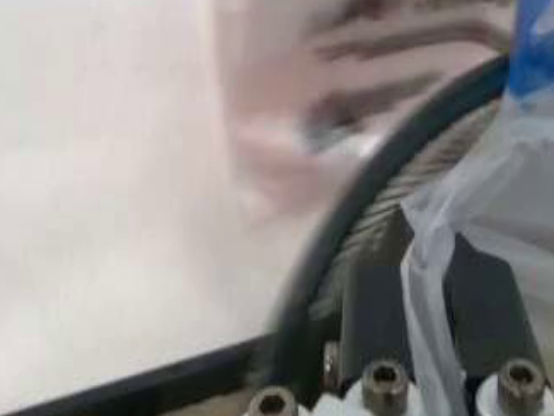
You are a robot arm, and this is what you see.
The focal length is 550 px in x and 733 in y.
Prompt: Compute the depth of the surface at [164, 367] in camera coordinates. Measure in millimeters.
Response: Its depth is about 513 millimeters.

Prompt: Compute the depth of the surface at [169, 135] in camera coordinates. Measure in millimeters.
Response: Its depth is about 377 millimeters.

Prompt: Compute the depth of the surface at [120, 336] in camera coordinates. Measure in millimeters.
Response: Its depth is about 476 millimeters.

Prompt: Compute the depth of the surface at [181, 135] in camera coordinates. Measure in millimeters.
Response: Its depth is about 380 millimeters.

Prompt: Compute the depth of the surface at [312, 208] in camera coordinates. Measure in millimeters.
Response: Its depth is about 441 millimeters.

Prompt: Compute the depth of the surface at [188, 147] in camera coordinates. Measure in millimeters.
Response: Its depth is about 387 millimeters.

